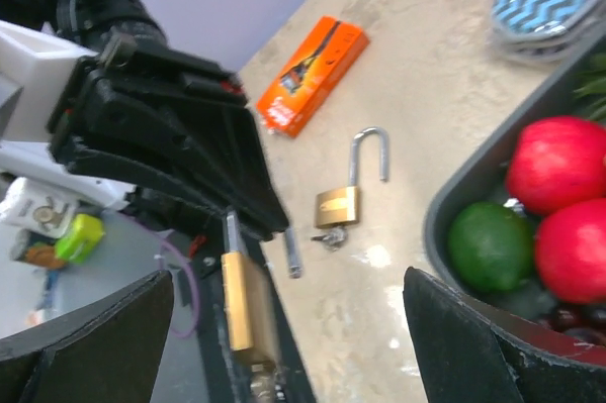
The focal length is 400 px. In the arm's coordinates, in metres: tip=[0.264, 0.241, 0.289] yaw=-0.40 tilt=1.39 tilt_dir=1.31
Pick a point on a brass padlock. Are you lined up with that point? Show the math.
Brass padlock: pixel (339, 204)
Going straight down, the gripper lands at: (482, 361)
Gap right in the picture ≈ -0.120 m
Gap up in the picture ≈ 0.189 m
Picture right, in the arm's axes = (cos(yaw), sin(yaw)) = (cos(-0.40), sin(-0.40)) = (0.921, -0.389)
Picture up, in the arm's axes = (-sin(yaw), cos(yaw)) = (0.389, 0.921)
Move = gap right × picture right + gap up × picture up = -0.120 × (0.921, -0.389) + 0.189 × (0.389, 0.921) = (-0.037, 0.221) m
New position = tip + move = (0.264, 0.241) + (-0.037, 0.221) = (0.227, 0.462) m
Distance to move = √((-0.037)² + 0.221²) = 0.224 m
Lined up (within 0.02 m)? 0.224 ≥ 0.02, so no
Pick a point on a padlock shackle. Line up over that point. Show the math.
Padlock shackle: pixel (384, 140)
Going straight down, the gripper lands at: (482, 361)
Gap right in the picture ≈ -0.057 m
Gap up in the picture ≈ 0.261 m
Picture right, in the arm's axes = (cos(yaw), sin(yaw)) = (cos(-0.40), sin(-0.40)) = (0.921, -0.389)
Picture up, in the arm's axes = (-sin(yaw), cos(yaw)) = (0.389, 0.921)
Move = gap right × picture right + gap up × picture up = -0.057 × (0.921, -0.389) + 0.261 × (0.389, 0.921) = (0.049, 0.263) m
New position = tip + move = (0.264, 0.241) + (0.049, 0.263) = (0.313, 0.504) m
Distance to move = √(0.049² + 0.263²) = 0.268 m
Lined up already (within 0.02 m)? 0.268 ≥ 0.02, so no
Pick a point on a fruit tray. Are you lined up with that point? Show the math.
Fruit tray: pixel (479, 181)
Going straight down, the gripper lands at: (482, 361)
Gap right in the picture ≈ 0.039 m
Gap up in the picture ≈ 0.146 m
Picture right, in the arm's axes = (cos(yaw), sin(yaw)) = (cos(-0.40), sin(-0.40)) = (0.921, -0.389)
Picture up, in the arm's axes = (-sin(yaw), cos(yaw)) = (0.389, 0.921)
Move = gap right × picture right + gap up × picture up = 0.039 × (0.921, -0.389) + 0.146 × (0.389, 0.921) = (0.093, 0.119) m
New position = tip + move = (0.264, 0.241) + (0.093, 0.119) = (0.357, 0.360) m
Distance to move = √(0.093² + 0.119²) = 0.151 m
Lined up (within 0.02 m)? 0.151 ≥ 0.02, so no
